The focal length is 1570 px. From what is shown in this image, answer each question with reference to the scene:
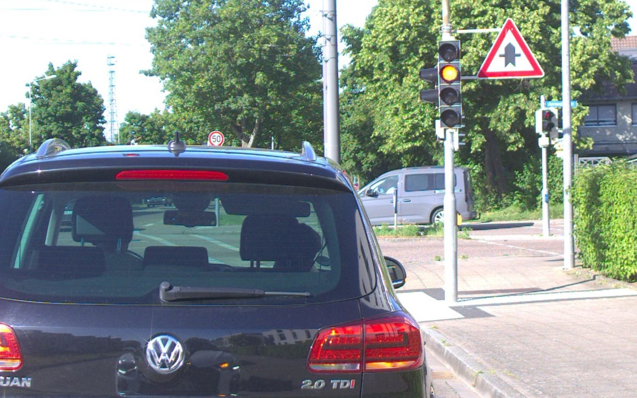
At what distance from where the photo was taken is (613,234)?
21.8 metres

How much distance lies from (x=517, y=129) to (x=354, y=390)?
44970 millimetres

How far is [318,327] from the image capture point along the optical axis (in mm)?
4827

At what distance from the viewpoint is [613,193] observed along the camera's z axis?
2160cm

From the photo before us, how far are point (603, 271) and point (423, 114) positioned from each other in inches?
1040

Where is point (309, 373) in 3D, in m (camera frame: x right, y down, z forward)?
(-0.03, 0.52, 4.67)

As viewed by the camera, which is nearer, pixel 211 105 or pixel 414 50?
pixel 414 50

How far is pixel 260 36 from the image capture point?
66301 millimetres

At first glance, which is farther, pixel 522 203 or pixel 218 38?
pixel 218 38

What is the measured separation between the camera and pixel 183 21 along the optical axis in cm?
6789

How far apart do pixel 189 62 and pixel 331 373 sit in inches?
2477

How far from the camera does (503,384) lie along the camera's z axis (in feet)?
37.4

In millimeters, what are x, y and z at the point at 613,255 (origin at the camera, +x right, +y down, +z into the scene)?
(4112, 783, 22013)

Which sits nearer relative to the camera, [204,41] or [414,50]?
[414,50]

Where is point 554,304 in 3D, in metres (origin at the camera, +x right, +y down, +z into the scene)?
(2.84, 1.26, 18.91)

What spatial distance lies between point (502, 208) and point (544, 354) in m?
39.0

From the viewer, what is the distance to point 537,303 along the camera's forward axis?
62.5ft

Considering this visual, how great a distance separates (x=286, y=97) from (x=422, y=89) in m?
19.0

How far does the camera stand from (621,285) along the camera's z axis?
69.0 feet

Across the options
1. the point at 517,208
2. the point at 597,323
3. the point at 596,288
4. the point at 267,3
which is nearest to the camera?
the point at 597,323

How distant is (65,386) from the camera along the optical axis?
15.4 ft

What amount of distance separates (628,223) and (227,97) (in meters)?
48.6

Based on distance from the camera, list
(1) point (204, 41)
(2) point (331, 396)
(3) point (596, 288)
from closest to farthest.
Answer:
(2) point (331, 396) < (3) point (596, 288) < (1) point (204, 41)
